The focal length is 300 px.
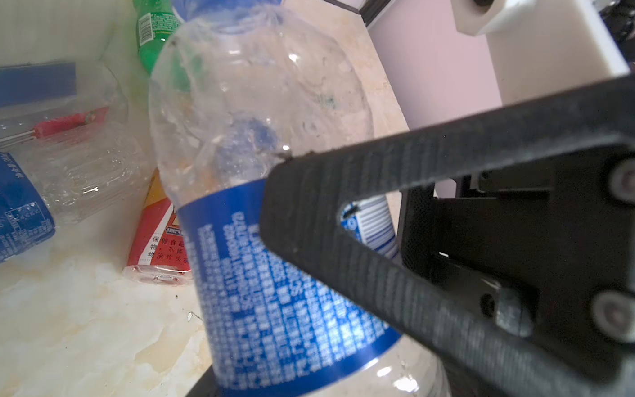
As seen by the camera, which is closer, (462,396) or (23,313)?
(462,396)

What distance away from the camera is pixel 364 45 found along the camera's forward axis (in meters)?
0.673

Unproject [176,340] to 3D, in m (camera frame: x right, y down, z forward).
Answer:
(-0.125, 0.118, 0.283)

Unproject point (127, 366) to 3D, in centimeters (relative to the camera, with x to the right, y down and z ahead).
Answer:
(-15.2, 12.6, 25.8)

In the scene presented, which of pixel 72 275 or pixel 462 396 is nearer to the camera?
pixel 462 396

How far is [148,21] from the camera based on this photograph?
0.320 meters

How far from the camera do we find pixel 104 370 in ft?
0.820

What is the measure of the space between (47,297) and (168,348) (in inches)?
3.79

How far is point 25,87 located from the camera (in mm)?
243

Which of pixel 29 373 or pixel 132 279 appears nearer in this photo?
pixel 29 373

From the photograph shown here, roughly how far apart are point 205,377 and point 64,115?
26.2cm

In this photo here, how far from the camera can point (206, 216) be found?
67 millimetres

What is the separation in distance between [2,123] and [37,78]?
0.147 feet

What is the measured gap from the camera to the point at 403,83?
0.732 m

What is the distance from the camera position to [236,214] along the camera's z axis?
0.064m

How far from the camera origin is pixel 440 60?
65.5 cm

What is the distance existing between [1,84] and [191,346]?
0.239 meters

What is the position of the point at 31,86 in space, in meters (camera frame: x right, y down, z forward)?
(-0.217, -0.080, 0.245)

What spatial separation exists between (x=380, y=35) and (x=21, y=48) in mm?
705

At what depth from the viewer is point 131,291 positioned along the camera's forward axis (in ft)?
0.905

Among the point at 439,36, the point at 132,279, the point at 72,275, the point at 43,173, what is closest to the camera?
the point at 43,173

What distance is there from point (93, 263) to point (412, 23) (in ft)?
2.410

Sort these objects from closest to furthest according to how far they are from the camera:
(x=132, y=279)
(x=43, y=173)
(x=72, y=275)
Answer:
(x=43, y=173) < (x=72, y=275) < (x=132, y=279)
